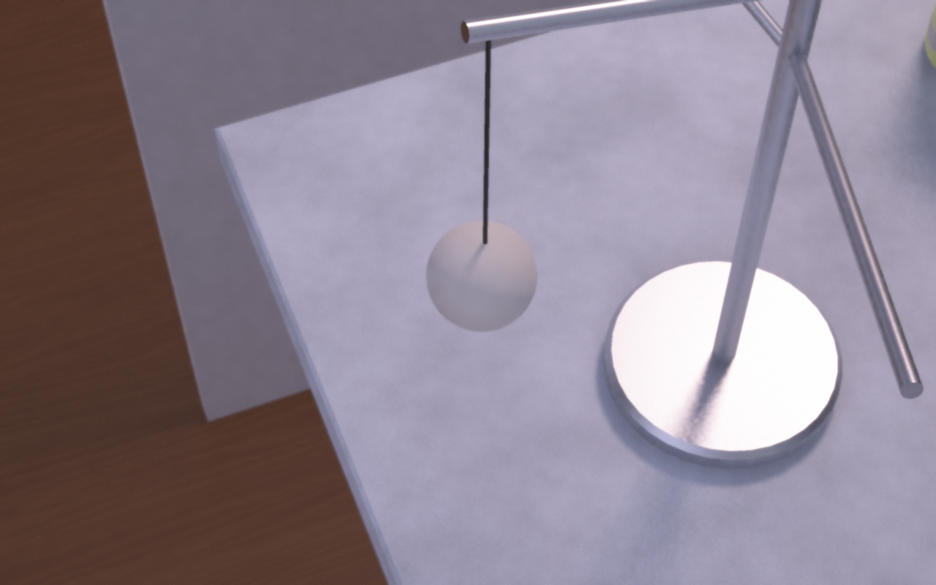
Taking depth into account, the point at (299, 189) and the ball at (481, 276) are 0.235 m apart.
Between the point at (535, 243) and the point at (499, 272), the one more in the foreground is the point at (499, 272).
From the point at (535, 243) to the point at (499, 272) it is 0.195 m.
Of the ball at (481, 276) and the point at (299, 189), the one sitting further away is the point at (299, 189).
